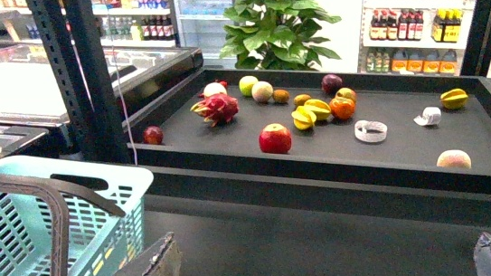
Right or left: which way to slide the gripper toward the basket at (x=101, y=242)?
left
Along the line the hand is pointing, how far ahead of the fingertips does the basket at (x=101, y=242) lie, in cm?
26.8 centimetres
